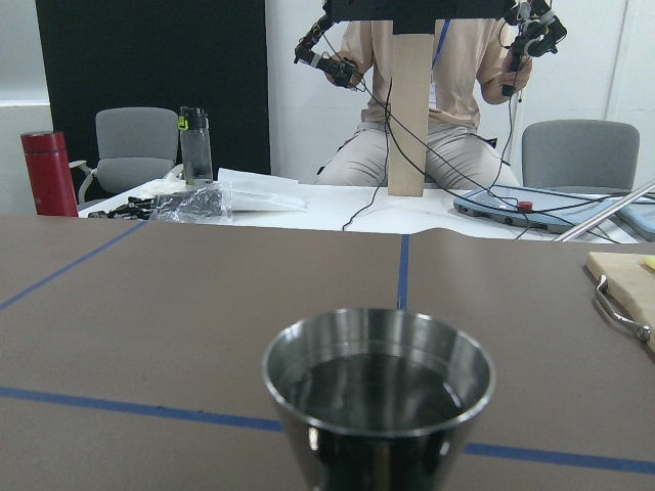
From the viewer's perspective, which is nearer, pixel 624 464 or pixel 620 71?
pixel 624 464

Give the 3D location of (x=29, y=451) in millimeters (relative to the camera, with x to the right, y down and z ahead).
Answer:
(-193, 132, 306)

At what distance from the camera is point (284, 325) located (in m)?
0.448

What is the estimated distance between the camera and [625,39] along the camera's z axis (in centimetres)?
220.2

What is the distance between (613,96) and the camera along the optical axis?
229.7 cm

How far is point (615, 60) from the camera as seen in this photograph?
7.354 feet

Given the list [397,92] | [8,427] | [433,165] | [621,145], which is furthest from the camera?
[621,145]

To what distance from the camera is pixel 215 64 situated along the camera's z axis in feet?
7.754

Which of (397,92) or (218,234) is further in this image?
(397,92)

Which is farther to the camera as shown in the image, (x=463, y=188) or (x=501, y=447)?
(x=463, y=188)

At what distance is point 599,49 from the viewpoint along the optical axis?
7.333ft

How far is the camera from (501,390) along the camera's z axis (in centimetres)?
35.6

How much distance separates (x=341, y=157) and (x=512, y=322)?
1.137m

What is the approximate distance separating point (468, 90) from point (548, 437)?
57.96 inches

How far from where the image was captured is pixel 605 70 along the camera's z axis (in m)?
2.264

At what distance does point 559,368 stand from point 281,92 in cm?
232.7

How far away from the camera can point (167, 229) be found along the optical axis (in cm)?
71.5

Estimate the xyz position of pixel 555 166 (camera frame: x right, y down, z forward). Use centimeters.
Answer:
(85.9, -31.0, 179.9)

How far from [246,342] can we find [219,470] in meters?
0.142

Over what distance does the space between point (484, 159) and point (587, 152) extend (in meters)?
0.620

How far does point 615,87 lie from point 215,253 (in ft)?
7.835

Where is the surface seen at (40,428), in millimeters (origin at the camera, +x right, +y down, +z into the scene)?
(-198, 124, 326)

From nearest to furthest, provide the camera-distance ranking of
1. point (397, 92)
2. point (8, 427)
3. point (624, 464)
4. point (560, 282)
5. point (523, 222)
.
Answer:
point (624, 464)
point (8, 427)
point (560, 282)
point (523, 222)
point (397, 92)
